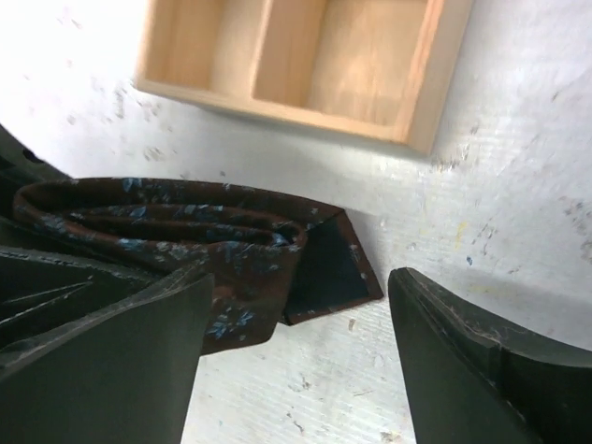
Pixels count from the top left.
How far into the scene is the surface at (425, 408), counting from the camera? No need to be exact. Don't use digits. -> four inches
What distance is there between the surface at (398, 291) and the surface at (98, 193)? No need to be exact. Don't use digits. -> five inches
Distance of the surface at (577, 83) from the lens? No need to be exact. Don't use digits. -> seven inches
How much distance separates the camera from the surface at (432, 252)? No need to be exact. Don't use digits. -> eight inches
